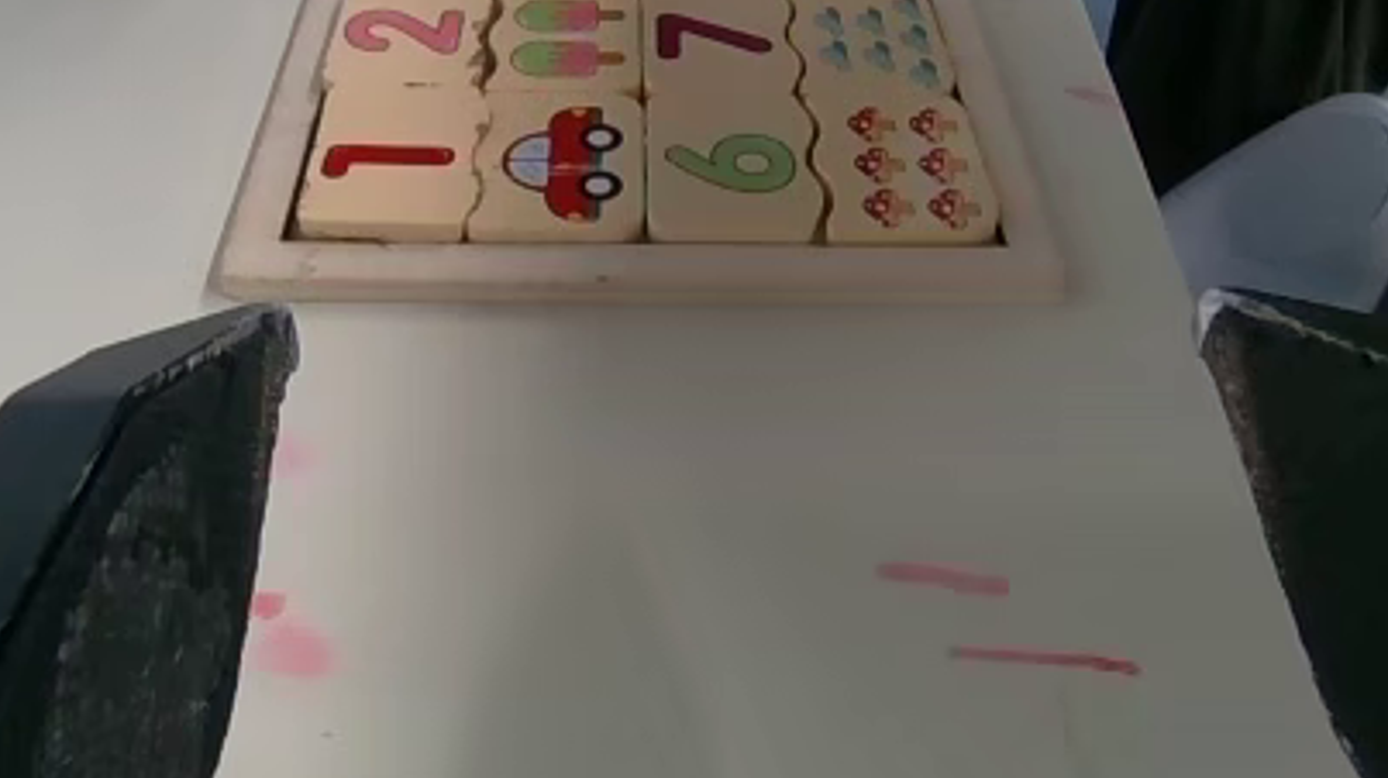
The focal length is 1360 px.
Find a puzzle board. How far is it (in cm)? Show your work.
Pixel: (635, 46)
Opposite edges: (299, 23), (978, 28)
Size in pixels = sqrt((978 - 299)^2 + (28 - 23)^2) = 679 px
True size: about 13.4 cm
Depth = focal length * true size / size in pixels = 1360 * 13.4 / 679 = 26.8 cm
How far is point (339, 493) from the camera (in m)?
0.185
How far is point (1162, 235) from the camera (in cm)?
22.8
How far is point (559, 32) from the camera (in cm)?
26.3
